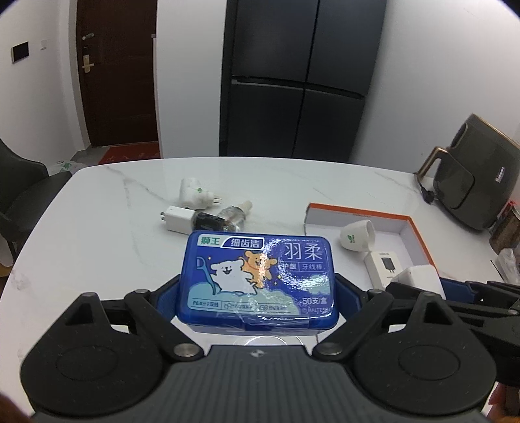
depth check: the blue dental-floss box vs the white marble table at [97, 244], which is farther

the white marble table

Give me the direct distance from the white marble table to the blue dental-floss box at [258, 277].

14.9 inches

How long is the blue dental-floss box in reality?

3.3 inches

